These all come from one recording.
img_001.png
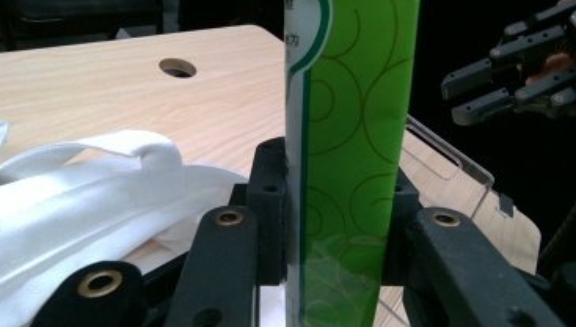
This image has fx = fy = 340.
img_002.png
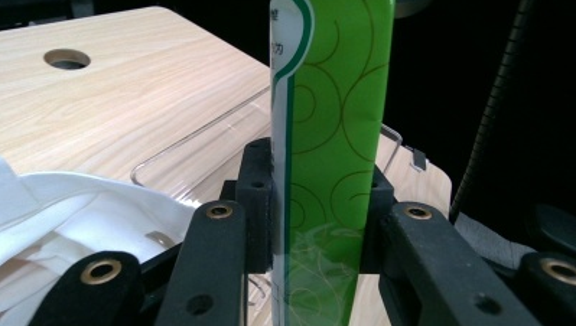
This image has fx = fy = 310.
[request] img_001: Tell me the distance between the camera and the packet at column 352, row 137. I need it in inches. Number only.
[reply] 2.7
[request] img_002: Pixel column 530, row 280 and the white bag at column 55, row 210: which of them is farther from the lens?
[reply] white bag at column 55, row 210
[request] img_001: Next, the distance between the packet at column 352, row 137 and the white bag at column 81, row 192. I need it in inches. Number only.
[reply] 7.2
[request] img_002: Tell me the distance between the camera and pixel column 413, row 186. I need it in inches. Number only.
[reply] 17.4
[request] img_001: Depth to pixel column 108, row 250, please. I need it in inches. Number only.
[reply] 8.1
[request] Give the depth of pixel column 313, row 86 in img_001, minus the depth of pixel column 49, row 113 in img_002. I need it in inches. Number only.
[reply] -10.0
